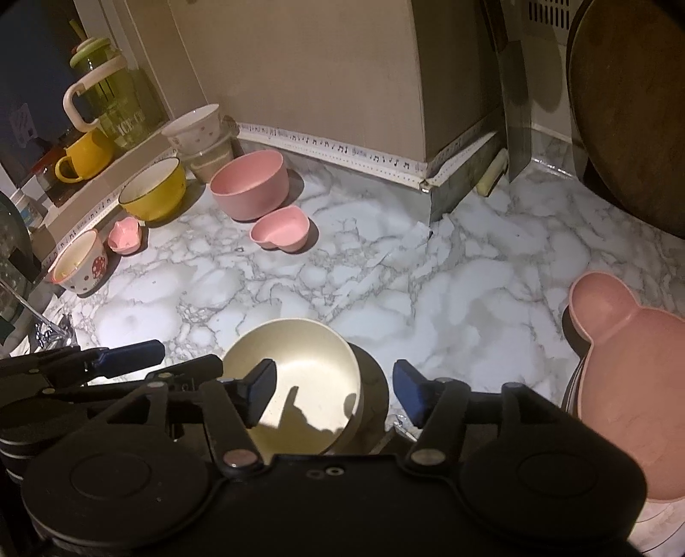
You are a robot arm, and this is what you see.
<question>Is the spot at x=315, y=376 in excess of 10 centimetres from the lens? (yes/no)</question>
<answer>yes</answer>
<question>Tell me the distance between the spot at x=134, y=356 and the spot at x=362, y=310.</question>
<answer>20.2 centimetres</answer>
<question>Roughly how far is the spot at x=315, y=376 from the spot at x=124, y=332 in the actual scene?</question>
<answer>27.5 centimetres</answer>
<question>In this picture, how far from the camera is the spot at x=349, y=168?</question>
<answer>36.6 centimetres</answer>
